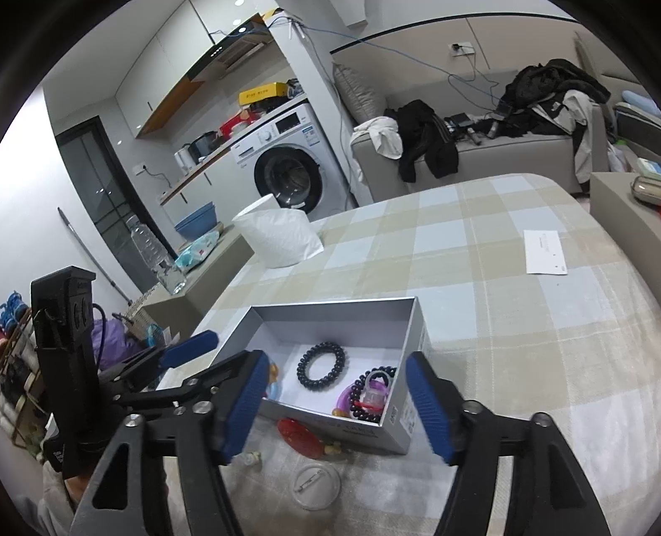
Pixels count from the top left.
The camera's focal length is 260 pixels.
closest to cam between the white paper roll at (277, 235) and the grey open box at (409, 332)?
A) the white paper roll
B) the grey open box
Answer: B)
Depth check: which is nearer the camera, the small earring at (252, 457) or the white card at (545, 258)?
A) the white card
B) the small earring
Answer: B)
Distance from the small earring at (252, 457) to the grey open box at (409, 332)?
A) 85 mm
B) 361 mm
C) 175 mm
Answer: C)
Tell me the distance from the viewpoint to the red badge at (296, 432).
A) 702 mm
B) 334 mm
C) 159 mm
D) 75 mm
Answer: C)
